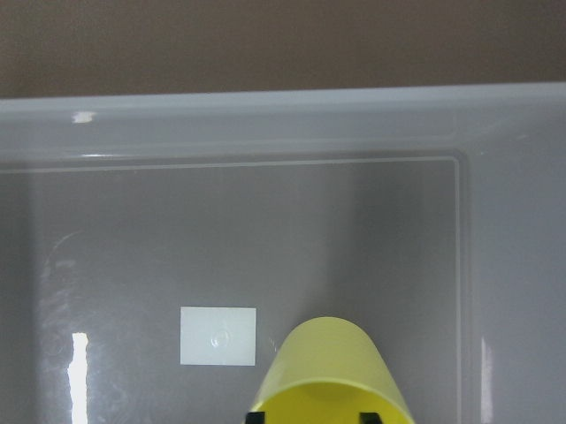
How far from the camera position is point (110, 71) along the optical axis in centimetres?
24.2

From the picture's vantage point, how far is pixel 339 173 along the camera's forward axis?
0.24 metres

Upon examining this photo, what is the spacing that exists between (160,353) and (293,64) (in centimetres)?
19.1

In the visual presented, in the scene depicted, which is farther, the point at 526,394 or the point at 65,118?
the point at 526,394

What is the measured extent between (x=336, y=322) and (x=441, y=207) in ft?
0.30

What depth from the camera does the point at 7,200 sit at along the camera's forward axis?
0.800ft

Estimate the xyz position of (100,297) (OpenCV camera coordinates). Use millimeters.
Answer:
(-110, 50, 247)

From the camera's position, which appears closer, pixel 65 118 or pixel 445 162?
pixel 65 118

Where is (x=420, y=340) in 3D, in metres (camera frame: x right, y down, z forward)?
(0.083, 0.076, 0.249)

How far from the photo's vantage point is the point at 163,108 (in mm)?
146

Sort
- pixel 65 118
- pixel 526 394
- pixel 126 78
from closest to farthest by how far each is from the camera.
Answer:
pixel 65 118
pixel 526 394
pixel 126 78

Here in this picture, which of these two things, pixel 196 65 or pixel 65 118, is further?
pixel 196 65

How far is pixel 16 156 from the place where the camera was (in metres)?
0.24

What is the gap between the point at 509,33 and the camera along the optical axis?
0.798 feet

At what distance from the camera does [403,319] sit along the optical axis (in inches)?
9.77

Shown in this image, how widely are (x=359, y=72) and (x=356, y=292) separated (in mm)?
131

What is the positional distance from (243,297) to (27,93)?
17.6 cm

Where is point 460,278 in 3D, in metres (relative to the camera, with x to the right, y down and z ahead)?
(0.106, 0.039, 0.247)

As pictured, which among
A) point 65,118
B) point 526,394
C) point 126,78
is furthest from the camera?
point 126,78

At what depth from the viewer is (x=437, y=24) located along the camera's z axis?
9.55 inches

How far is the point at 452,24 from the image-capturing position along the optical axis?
0.796 ft

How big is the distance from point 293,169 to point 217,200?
0.161ft

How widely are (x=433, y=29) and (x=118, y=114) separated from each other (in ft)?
0.62
